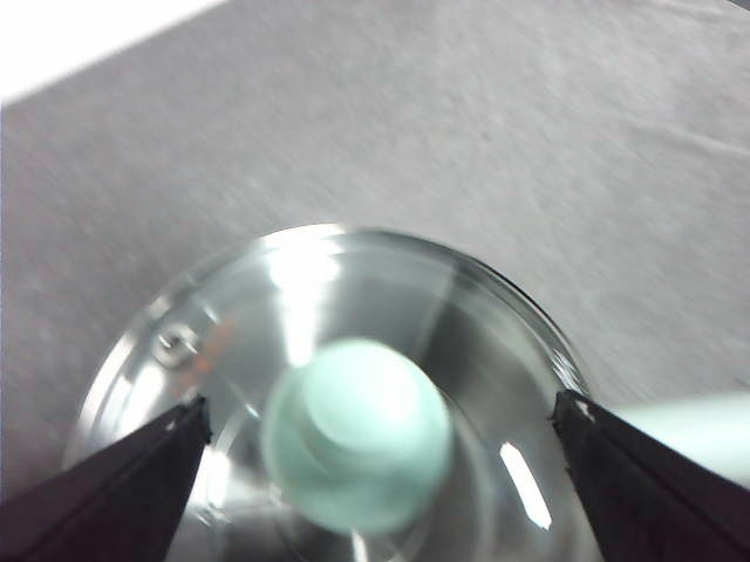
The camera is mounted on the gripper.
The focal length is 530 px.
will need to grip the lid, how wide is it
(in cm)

Around 4.6 cm, I'd say.

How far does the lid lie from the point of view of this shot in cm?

Depth: 12.2 cm.

